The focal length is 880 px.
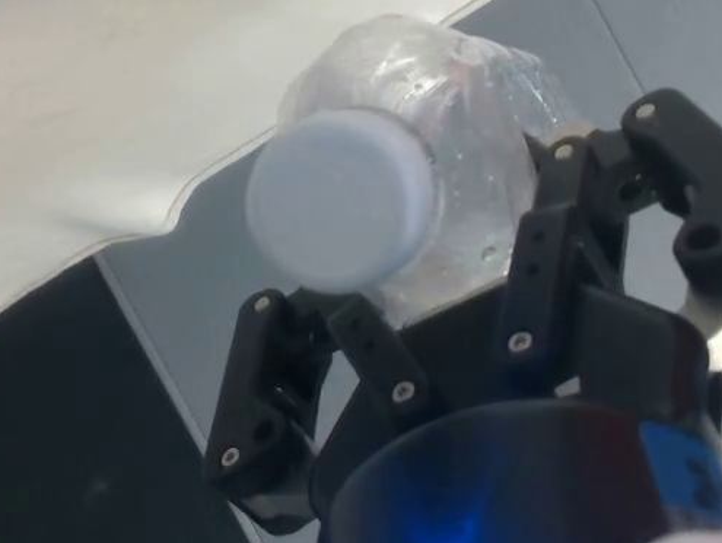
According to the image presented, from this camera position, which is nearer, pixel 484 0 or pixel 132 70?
pixel 132 70

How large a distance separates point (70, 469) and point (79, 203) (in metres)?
0.654

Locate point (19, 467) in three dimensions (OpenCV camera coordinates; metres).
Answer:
(-0.389, 0.224, 1.003)

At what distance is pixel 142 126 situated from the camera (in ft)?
1.401

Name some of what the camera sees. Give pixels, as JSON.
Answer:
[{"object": "white cap", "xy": [339, 197]}]

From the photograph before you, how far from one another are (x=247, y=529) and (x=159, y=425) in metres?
0.204

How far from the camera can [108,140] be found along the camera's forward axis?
1.382ft

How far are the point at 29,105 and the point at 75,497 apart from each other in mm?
827

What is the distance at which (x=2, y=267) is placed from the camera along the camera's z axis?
55.7 centimetres

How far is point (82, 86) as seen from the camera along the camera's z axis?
1.110 feet

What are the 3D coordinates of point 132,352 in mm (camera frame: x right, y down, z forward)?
(-321, 114, 1234)

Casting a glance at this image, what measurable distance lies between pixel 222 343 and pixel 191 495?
21.4cm

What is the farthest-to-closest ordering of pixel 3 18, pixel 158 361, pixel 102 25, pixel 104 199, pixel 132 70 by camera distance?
1. pixel 158 361
2. pixel 104 199
3. pixel 132 70
4. pixel 102 25
5. pixel 3 18

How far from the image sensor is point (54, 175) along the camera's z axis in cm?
42.9

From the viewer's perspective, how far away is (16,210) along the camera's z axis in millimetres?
453

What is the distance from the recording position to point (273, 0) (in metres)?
0.359

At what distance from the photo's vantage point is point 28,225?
492 mm

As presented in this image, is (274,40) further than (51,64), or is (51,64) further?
(274,40)
